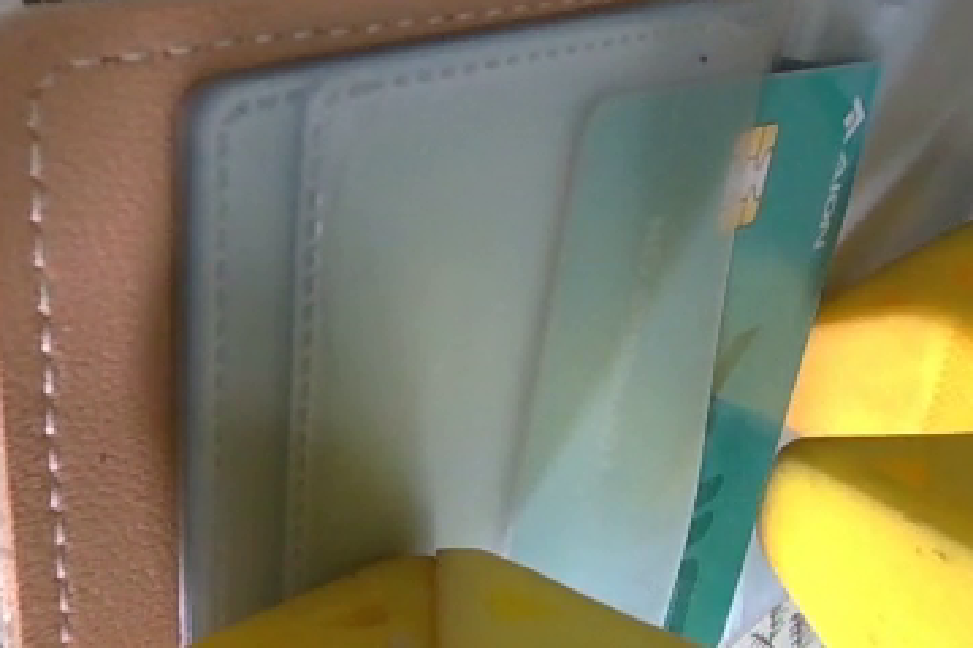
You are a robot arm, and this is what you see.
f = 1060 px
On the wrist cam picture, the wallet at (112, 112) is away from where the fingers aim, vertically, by 5.0 centimetres up.
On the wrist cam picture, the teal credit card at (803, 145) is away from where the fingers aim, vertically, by 3.0 centimetres up.
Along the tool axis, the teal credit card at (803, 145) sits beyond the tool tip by 3.7 centimetres.
